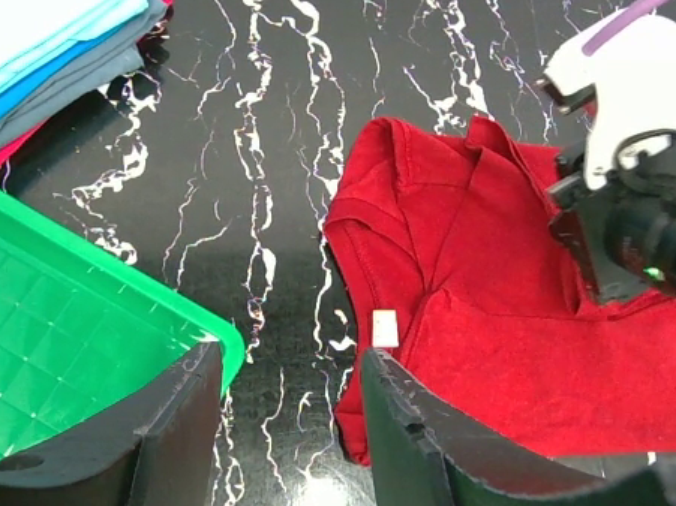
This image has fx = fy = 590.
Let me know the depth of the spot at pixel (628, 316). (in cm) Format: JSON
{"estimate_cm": 45.9}
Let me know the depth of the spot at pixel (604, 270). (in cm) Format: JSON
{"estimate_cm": 34.7}
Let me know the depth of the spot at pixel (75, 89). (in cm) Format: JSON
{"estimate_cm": 41.3}
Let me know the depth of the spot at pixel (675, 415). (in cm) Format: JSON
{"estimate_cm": 44.2}
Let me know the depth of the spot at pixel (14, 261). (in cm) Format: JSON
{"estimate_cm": 38.1}
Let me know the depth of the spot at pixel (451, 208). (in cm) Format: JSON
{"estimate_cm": 46.5}
